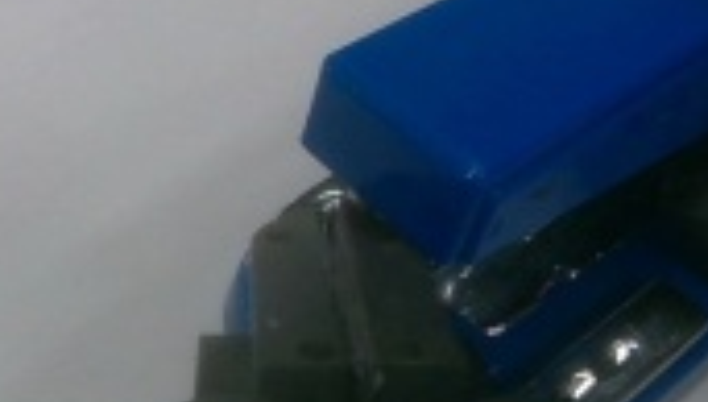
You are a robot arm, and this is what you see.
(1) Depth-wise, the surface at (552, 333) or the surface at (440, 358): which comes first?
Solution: The surface at (440, 358).
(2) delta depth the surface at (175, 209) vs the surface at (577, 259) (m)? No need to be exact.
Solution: 0.03 m.
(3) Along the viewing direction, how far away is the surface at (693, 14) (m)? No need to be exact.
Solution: 0.11 m.
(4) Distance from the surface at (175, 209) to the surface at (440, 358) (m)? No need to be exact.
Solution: 0.10 m.
